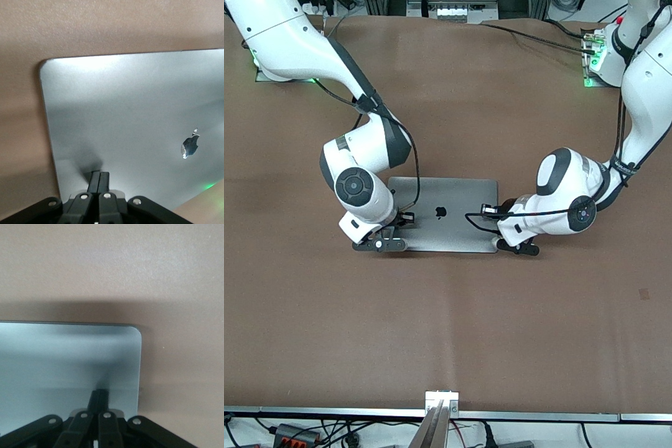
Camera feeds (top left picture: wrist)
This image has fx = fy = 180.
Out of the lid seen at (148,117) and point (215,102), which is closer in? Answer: the lid seen at (148,117)
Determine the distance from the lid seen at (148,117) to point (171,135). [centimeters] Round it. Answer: around 5 centimeters
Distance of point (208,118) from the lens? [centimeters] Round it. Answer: around 22 centimeters
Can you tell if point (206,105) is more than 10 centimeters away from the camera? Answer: yes
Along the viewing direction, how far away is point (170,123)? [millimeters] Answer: around 191 millimeters
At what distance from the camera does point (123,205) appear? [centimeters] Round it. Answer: around 11 centimeters
